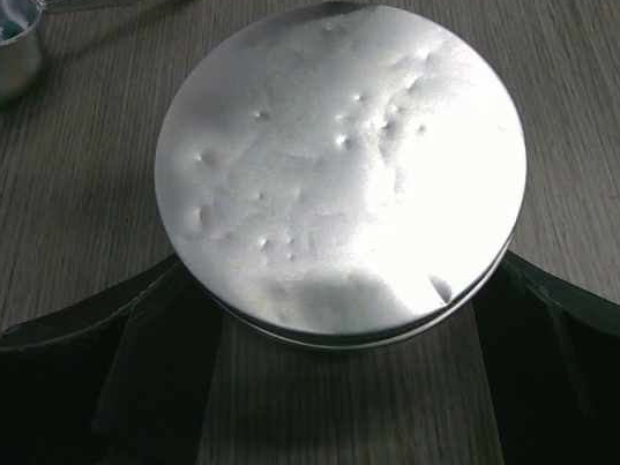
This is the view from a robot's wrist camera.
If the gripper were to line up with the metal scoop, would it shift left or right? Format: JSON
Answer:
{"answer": "left"}
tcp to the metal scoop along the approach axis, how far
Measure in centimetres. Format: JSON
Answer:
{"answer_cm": 9.5}
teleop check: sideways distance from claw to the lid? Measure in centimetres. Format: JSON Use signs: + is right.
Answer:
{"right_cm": -0.1}
